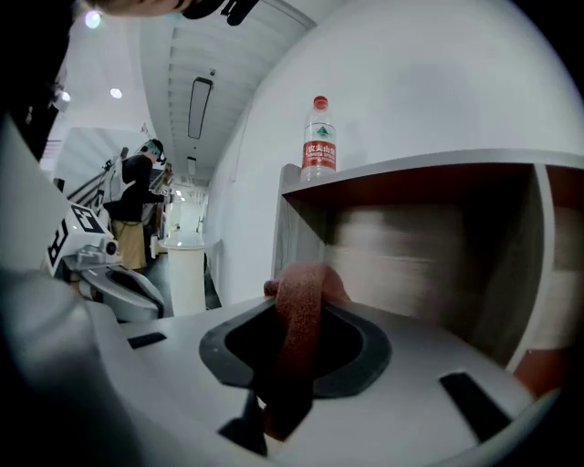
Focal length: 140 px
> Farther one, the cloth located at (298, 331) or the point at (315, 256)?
The point at (315, 256) sits farther back.
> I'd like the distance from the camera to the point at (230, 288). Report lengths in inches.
It's roughly 39.4 in from the lens.
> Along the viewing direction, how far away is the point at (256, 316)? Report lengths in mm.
The depth is 78 mm.
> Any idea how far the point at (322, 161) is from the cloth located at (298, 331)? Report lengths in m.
0.235 m
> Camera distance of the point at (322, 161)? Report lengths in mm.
That's 218 mm.
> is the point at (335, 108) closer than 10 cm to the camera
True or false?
False
